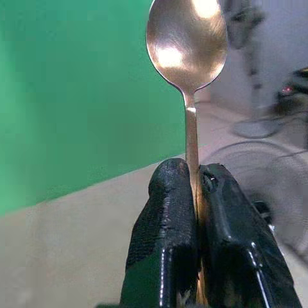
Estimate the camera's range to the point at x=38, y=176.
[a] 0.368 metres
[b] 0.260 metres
[a] 0.368 metres
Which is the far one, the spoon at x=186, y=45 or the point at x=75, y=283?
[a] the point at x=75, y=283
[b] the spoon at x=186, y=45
[a] the point at x=75, y=283
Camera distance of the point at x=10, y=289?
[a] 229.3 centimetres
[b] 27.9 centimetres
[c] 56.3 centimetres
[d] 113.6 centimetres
[b] 27.9 centimetres
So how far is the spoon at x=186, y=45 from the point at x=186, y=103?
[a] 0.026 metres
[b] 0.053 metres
[a] 0.026 metres
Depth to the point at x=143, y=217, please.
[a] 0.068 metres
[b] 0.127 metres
[a] 0.068 metres
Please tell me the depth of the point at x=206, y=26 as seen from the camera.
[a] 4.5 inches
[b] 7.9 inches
[a] 4.5 inches
